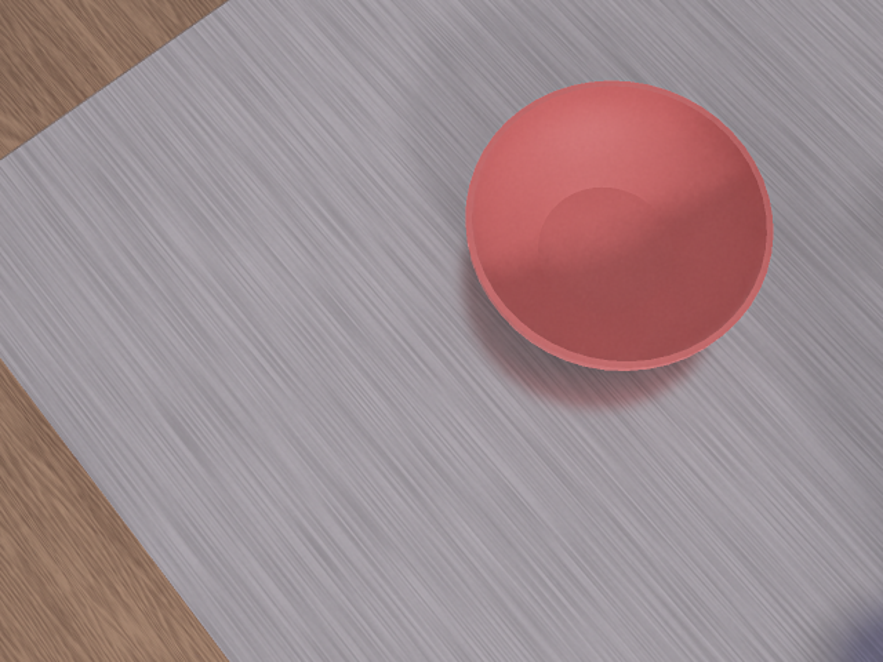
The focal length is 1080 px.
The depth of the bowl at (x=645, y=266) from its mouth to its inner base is 2.8 cm.
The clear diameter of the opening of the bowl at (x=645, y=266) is 9.2 cm.
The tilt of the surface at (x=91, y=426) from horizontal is 0°.
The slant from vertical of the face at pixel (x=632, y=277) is 90°.
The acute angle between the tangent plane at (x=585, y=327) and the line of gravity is 59°.
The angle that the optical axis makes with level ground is 74°.
